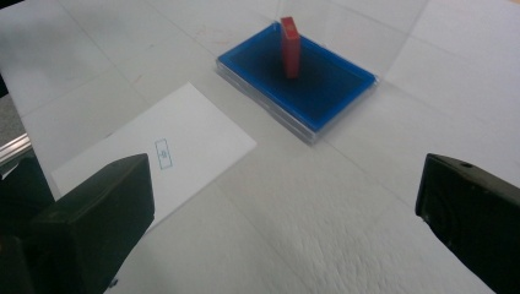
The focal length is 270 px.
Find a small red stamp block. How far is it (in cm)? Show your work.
Location: (290, 32)
Edges: (290, 17), (290, 77)
Size in the image = 77 - 17 = 60 px
Physical size ~ 5.0 cm
Distance from the camera = focal length * physical size / size in the image = 270 * 5.0 / 60 = 22.5 cm
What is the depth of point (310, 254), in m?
0.177
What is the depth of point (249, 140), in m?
0.231
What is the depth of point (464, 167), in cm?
7.6
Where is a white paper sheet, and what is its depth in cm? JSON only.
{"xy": [194, 143], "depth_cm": 23.4}
